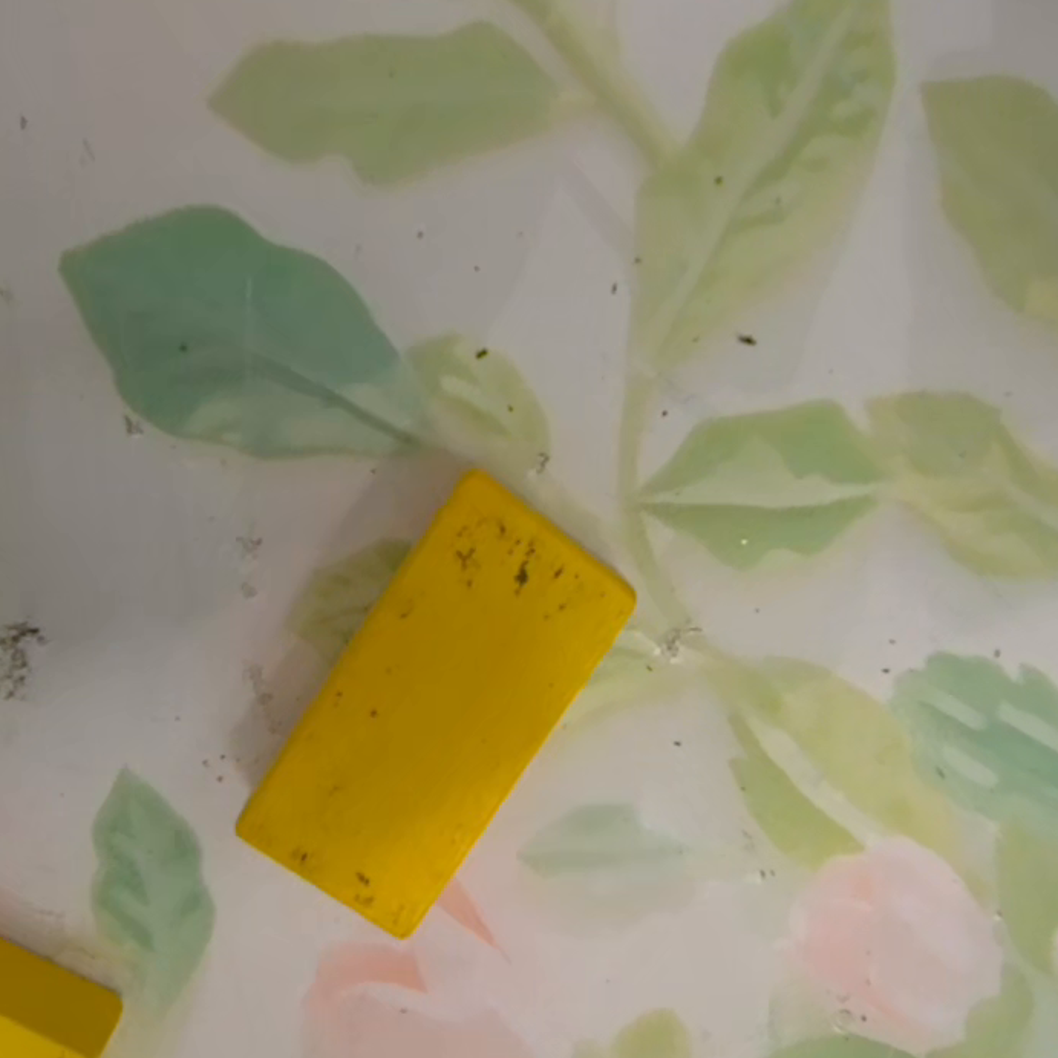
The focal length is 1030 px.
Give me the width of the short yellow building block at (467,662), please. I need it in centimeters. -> 3.0
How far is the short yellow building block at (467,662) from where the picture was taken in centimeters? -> 14.5
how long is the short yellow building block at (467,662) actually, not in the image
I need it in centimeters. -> 5.9
